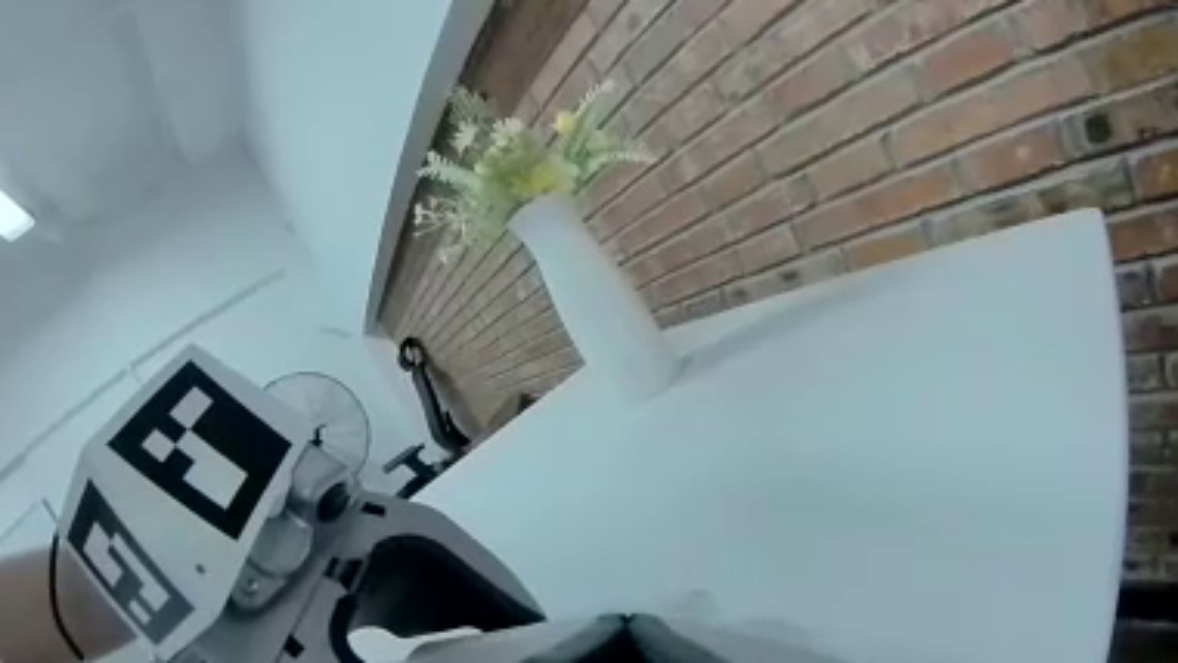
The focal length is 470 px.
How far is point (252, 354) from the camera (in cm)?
255.4
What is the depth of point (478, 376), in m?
2.027
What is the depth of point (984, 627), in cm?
11.3
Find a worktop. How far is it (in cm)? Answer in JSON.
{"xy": [897, 435], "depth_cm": 21.7}
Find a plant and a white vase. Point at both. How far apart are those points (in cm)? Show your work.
Plant: pixel (516, 156), depth ~ 43.2 cm
White vase: pixel (599, 302), depth ~ 47.2 cm
Gap in the image plane ~ 16.5 cm
Depth gap = 47.2 - 43.2 = 4.0 cm
Total distance = sqrt(gap in the image plane**2 + depth gap**2) = sqrt(16.5**2 + 4.0**2) = 17.0 cm
